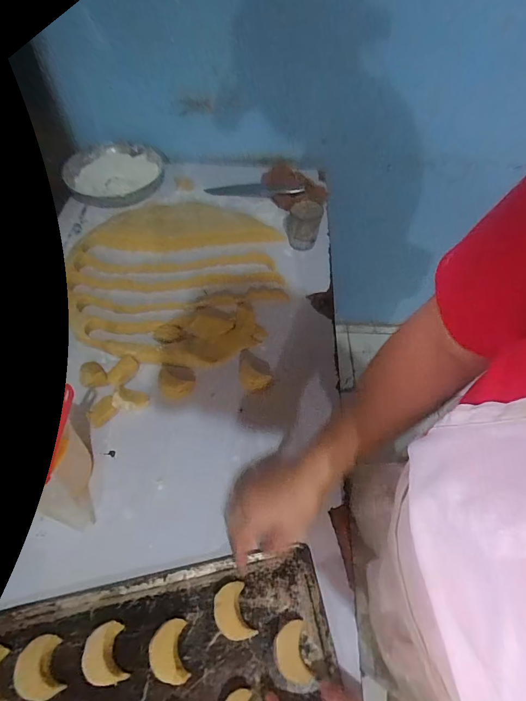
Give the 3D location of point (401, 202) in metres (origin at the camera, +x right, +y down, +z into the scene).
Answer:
(0.503, -0.541, 1.372)

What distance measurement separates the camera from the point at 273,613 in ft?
1.548

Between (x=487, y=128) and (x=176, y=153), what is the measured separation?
0.980 m

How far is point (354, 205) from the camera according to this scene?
1354 mm

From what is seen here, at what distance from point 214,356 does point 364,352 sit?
1131mm

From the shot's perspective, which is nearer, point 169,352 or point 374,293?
point 169,352

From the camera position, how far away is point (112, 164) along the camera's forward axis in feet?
3.367

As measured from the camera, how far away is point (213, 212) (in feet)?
2.988

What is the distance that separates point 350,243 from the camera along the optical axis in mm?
1531

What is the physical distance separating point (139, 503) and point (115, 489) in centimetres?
4.3

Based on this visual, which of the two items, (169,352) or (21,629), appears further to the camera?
(169,352)

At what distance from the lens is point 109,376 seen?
2.151ft

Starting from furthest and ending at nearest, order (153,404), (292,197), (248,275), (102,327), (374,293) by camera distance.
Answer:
(374,293)
(292,197)
(248,275)
(102,327)
(153,404)

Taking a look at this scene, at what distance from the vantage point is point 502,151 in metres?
1.253

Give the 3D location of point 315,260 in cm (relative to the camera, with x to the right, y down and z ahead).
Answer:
(12.5, -21.5, 89.6)

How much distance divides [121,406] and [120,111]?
2.884ft

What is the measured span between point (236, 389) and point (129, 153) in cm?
79.0

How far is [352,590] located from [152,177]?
3.346 feet

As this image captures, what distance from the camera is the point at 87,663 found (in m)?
0.428

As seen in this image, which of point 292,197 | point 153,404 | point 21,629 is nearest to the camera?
point 21,629

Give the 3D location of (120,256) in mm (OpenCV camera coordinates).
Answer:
(-325, -216, 860)

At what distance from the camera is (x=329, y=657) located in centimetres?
44.4

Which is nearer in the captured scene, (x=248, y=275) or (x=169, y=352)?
(x=169, y=352)
